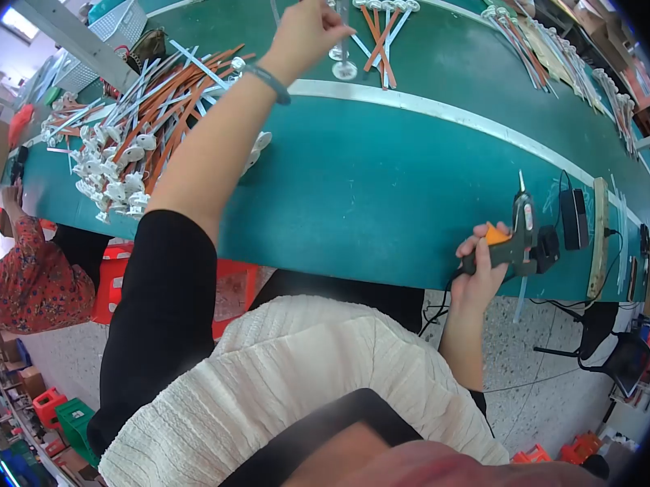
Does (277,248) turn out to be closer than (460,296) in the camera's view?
No

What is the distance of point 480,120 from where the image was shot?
0.376 metres

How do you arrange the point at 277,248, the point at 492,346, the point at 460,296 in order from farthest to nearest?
1. the point at 492,346
2. the point at 277,248
3. the point at 460,296

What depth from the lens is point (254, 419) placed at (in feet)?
0.424

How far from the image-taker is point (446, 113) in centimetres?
37.6

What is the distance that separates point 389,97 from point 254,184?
0.283m

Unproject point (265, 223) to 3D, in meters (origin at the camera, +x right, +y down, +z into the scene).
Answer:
(-0.094, -0.032, 0.389)

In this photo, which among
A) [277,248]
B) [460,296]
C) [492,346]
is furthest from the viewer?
[492,346]

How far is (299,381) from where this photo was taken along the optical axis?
18.0 cm

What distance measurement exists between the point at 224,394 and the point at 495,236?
345mm

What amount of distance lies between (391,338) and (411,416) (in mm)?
95

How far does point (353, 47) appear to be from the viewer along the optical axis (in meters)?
0.391

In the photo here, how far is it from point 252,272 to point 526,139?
0.995 meters

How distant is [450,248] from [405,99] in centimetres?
27.1

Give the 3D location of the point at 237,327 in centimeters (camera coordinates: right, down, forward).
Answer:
(-7.3, 7.1, 19.3)

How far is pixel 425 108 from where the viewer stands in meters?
0.375

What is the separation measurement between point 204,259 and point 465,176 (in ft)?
1.361

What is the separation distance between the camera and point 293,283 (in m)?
0.528

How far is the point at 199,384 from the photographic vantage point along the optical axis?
12.5cm

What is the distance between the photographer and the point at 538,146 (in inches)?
14.33

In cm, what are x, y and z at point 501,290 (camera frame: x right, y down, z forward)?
(25.9, 6.9, 29.4)
